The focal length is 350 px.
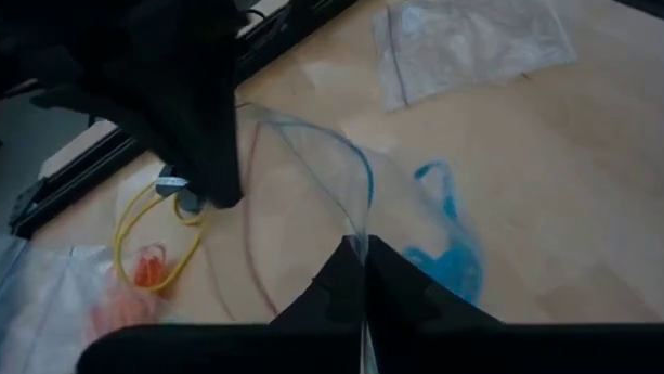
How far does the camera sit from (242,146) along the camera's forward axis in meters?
0.404

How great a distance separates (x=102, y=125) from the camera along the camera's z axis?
0.605 metres

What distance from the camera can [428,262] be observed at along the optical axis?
244mm

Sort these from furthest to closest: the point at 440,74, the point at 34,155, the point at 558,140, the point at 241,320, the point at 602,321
the point at 34,155 → the point at 440,74 → the point at 241,320 → the point at 558,140 → the point at 602,321

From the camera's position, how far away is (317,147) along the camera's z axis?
0.349m

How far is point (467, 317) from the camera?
6.0 centimetres

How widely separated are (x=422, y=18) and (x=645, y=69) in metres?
0.207

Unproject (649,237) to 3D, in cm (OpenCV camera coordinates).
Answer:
(18.1, 2.9, 19.6)

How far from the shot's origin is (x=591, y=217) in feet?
0.701

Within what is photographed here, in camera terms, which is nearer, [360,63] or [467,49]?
[467,49]

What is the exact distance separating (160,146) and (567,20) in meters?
0.337

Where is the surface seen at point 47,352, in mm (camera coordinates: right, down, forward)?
(-229, 133, 279)

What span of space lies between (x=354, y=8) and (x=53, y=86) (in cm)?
40.0

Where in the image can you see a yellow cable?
(158, 235)

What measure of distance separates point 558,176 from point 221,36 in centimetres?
22.6

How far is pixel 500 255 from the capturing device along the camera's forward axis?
22.6cm

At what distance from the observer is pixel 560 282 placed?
204 mm

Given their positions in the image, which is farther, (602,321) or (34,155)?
(34,155)
